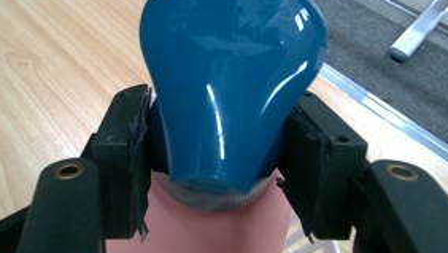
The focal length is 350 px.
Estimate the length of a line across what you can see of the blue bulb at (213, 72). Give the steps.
Real size: about 3.9 cm
Edge pixels: (140, 38), (291, 109)
Apparent size = sqrt((291 - 140)^2 + (109 - 38)^2) = 167 px
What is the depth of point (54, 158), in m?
0.275
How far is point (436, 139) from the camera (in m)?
1.019
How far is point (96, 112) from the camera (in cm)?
30.2
